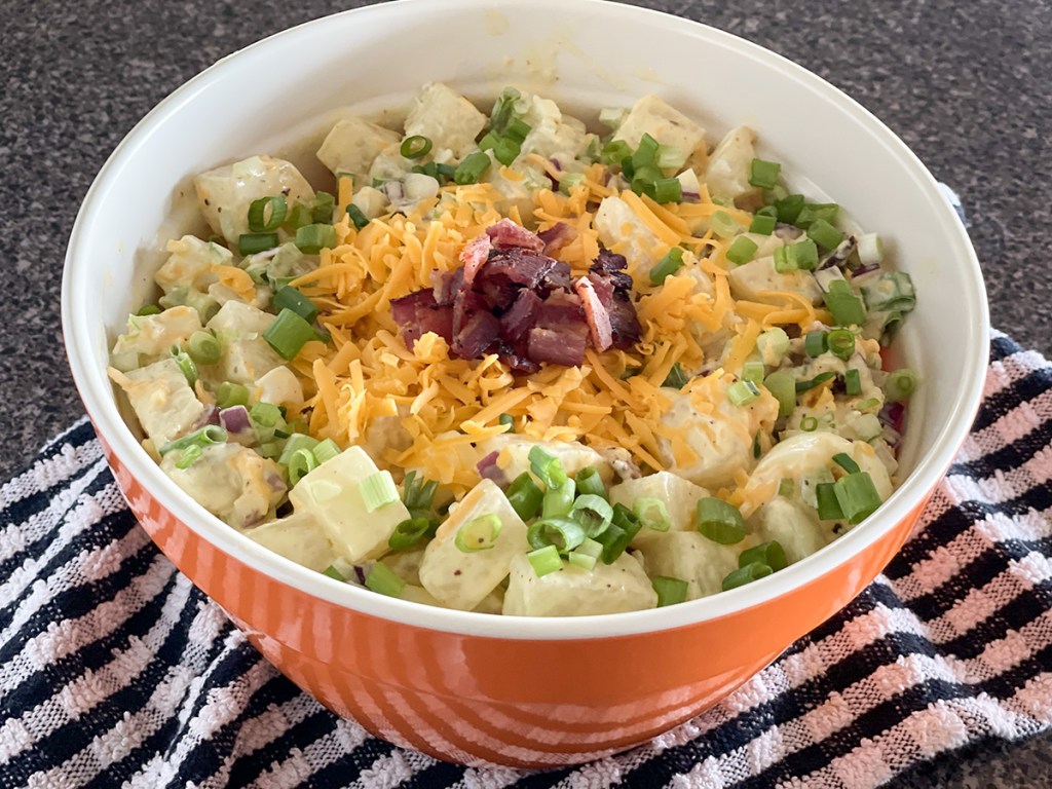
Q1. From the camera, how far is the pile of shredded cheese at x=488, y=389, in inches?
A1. 15.2 in.

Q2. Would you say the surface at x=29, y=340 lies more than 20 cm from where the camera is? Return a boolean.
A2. true

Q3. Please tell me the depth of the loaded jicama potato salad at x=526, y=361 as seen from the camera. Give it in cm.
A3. The depth is 39.1 cm.

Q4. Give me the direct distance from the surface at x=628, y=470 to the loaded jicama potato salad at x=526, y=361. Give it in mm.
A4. I'd say 35 mm.

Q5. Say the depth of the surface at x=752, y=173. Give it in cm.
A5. The camera is 45.3 cm from the surface at x=752, y=173.

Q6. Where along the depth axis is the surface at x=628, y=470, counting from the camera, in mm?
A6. The depth is 382 mm.

